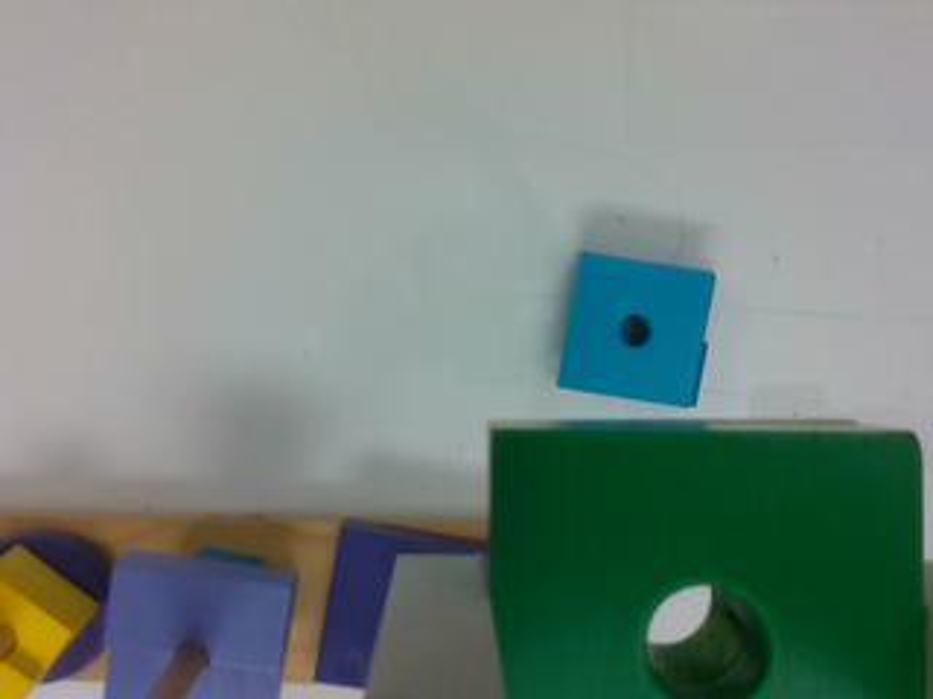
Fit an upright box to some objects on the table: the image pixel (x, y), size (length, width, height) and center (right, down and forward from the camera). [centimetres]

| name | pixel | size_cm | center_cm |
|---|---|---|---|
| blue square block | [637, 330] | [7.0, 6.9, 2.6] | [8.6, -1.0, 46.4] |

